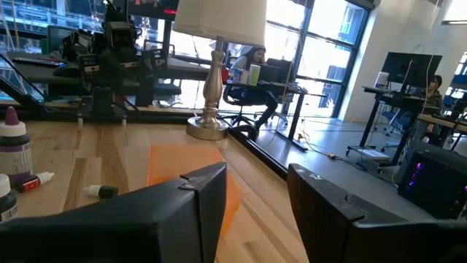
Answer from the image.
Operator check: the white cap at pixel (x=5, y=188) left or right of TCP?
left

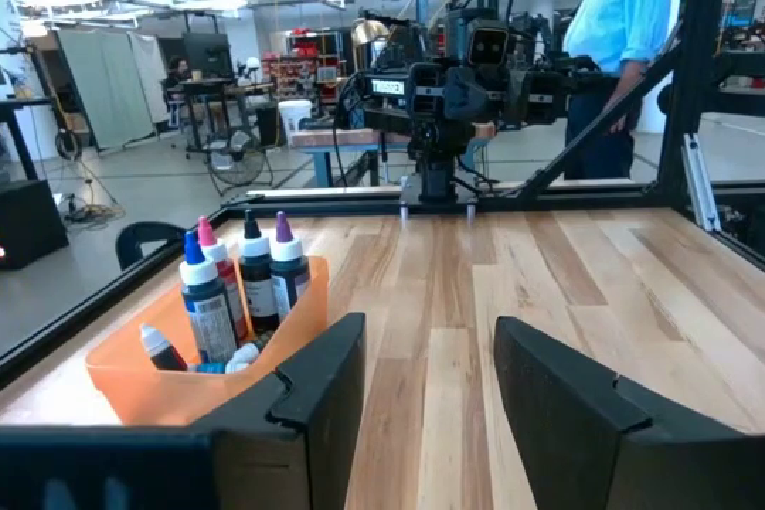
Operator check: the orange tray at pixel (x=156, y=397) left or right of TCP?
left

